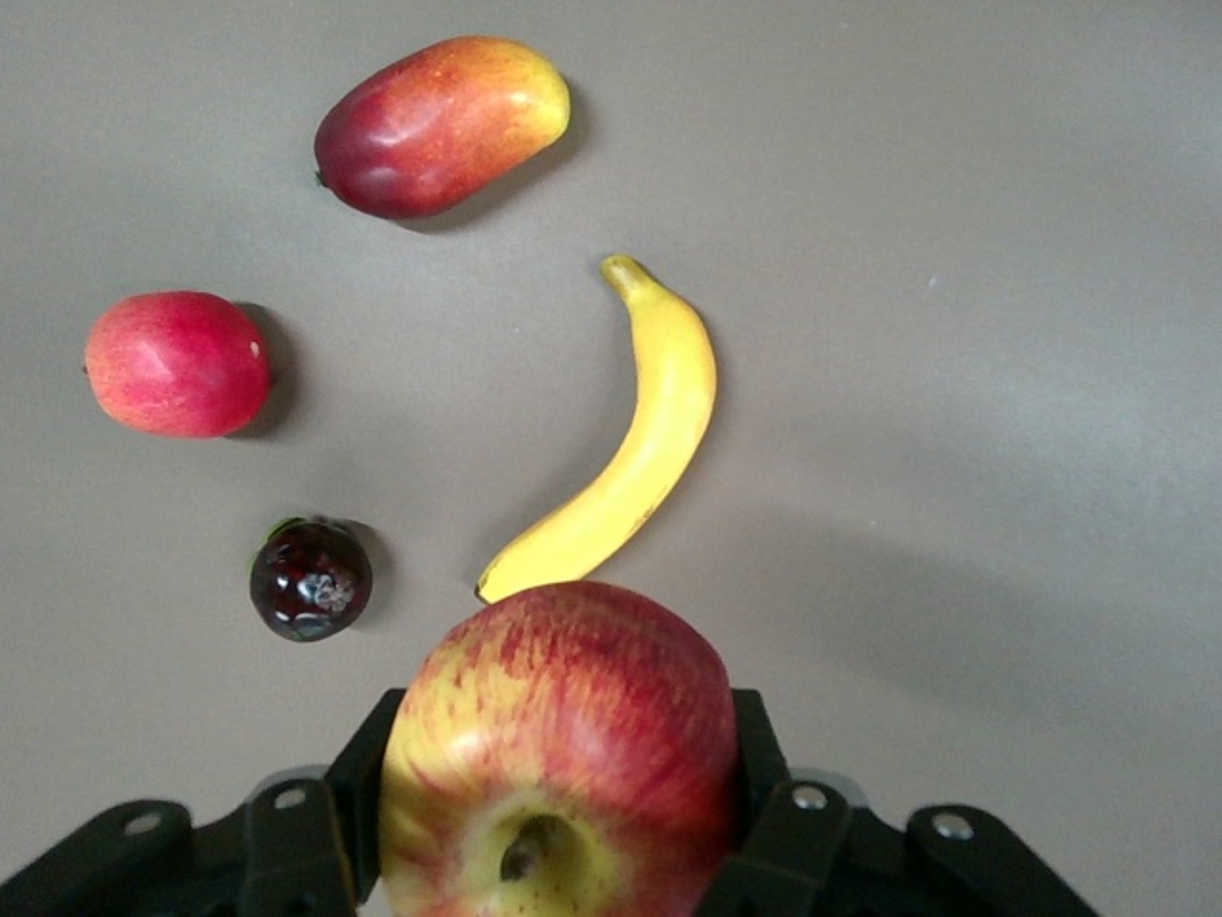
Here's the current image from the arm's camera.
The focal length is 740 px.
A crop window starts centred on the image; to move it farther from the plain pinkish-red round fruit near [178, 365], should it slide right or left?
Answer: Right
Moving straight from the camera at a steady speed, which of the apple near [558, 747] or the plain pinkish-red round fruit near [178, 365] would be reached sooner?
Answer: The apple
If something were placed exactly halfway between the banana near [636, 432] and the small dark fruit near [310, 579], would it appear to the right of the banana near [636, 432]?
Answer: No
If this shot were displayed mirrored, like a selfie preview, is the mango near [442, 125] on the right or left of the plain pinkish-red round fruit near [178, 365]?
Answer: Left
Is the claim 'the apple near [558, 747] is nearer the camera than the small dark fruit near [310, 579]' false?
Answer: No
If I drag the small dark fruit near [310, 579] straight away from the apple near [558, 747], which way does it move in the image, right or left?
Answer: Left
